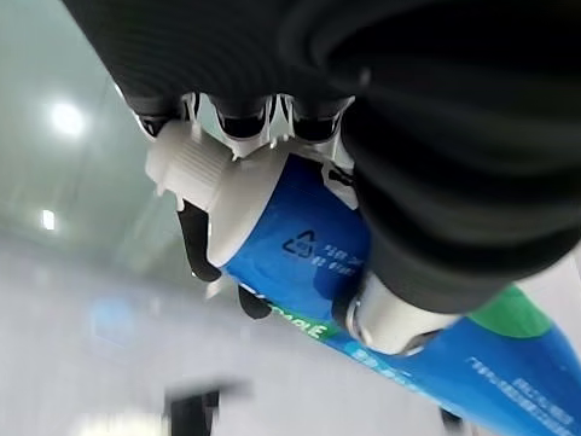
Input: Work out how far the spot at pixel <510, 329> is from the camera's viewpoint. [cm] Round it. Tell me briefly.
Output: The spot at pixel <510, 329> appears at a camera distance of 12 centimeters.
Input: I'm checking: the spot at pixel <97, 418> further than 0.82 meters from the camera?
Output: No
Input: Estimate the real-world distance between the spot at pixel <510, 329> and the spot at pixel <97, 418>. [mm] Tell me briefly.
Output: distance from the spot at pixel <510, 329> to the spot at pixel <97, 418> is roughly 392 millimeters
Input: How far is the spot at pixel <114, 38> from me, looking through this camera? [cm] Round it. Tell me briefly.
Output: The spot at pixel <114, 38> is at a depth of 7 centimeters.
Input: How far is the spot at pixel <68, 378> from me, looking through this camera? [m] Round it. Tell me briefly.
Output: The camera sees the spot at pixel <68, 378> at a depth of 0.36 meters.
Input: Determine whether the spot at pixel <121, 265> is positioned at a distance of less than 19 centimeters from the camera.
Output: No
